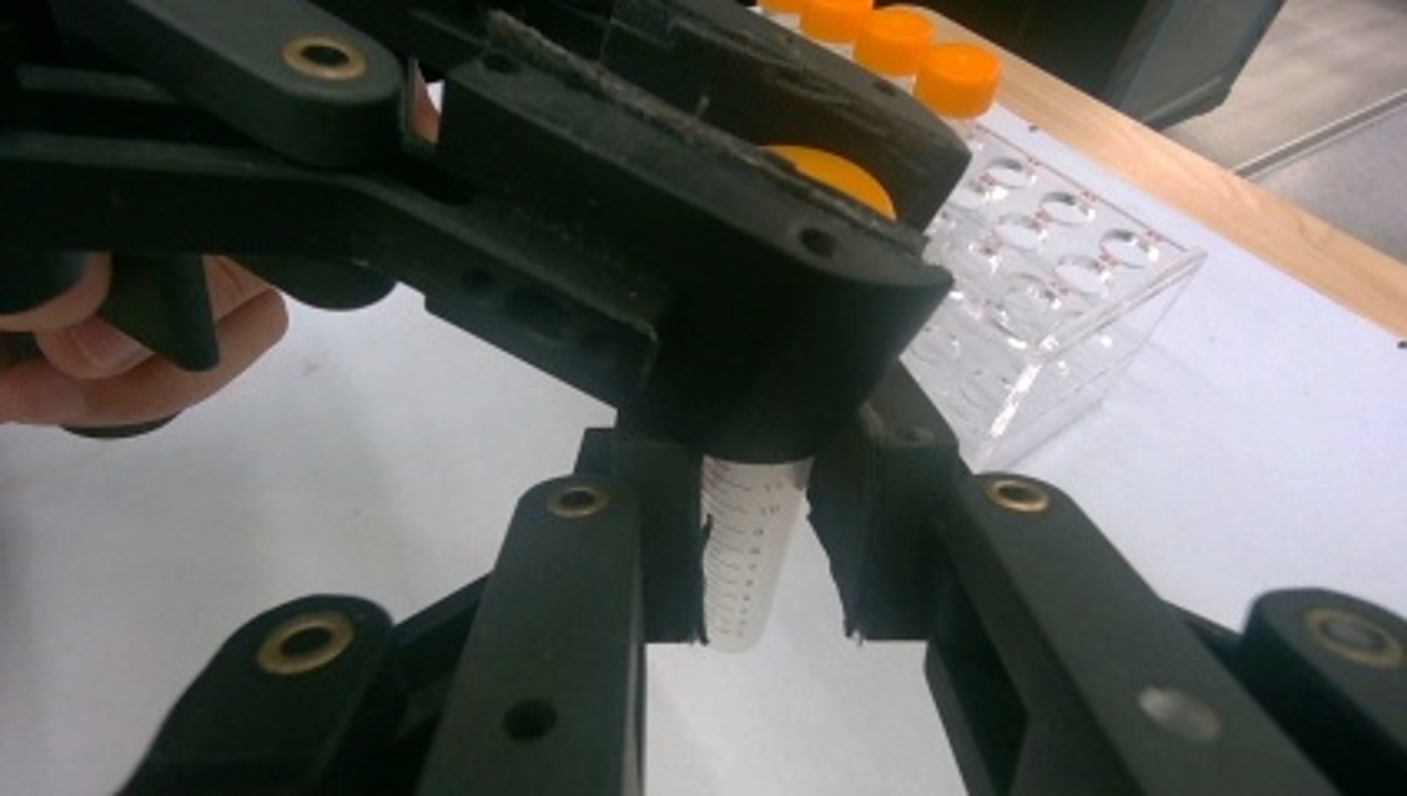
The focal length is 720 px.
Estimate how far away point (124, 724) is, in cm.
18.8
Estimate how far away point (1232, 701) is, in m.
0.06
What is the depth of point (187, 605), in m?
0.21
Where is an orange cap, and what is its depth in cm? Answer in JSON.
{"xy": [960, 71], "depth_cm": 18.7}
